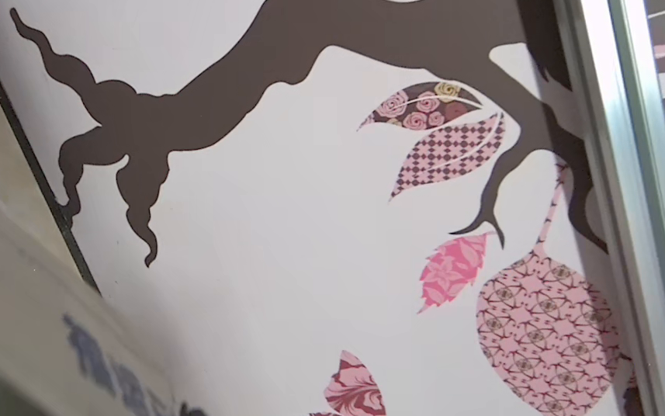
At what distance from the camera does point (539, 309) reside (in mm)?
475

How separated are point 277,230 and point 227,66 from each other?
0.14m

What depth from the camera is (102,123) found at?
0.42 meters

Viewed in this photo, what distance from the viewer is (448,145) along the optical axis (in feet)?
1.38

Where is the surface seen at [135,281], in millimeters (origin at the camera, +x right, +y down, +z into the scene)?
(-195, 70, 498)

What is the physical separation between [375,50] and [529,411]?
311 mm

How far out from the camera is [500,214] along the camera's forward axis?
0.44 metres

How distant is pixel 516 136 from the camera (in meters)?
0.41

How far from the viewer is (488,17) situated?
379 mm

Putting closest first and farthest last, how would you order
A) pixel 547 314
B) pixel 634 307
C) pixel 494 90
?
pixel 494 90 < pixel 634 307 < pixel 547 314

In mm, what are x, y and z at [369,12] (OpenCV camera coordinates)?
(23, -129, 381)

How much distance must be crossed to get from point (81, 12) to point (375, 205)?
0.925 feet

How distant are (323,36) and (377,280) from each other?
0.20 meters

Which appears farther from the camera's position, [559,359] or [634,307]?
[559,359]

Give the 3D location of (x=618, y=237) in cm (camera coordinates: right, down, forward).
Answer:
(17.6, 1.4, 42.2)

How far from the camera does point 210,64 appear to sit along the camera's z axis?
0.40 metres

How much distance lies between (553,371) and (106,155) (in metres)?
0.40

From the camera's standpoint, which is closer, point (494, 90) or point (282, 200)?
point (494, 90)

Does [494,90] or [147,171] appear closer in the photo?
[494,90]

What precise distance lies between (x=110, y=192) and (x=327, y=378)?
0.855 ft

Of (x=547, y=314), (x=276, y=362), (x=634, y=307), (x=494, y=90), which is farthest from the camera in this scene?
(x=276, y=362)

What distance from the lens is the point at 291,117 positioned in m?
0.42

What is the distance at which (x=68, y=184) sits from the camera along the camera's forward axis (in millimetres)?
448
